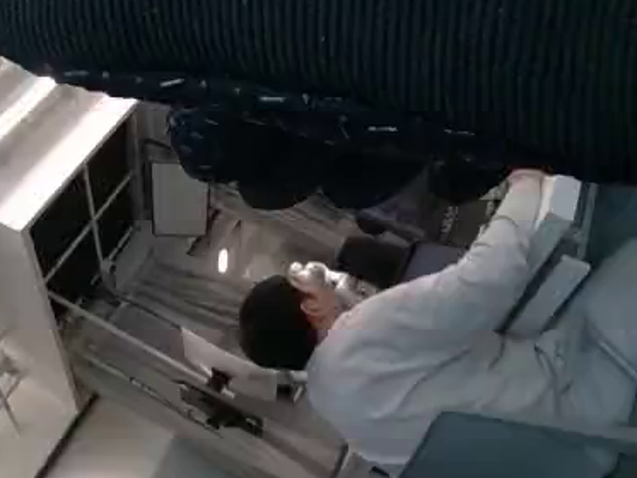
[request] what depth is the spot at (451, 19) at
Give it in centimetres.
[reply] about 7.0cm
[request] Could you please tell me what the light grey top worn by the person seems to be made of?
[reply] Some kind of fabric
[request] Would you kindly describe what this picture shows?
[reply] A dark-haired person in light grey clothing is leaning over among pale panels, metal rails and equipment, with a dark ribbed object across the top of the view.
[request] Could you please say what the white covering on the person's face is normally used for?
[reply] Covering the nose and mouth
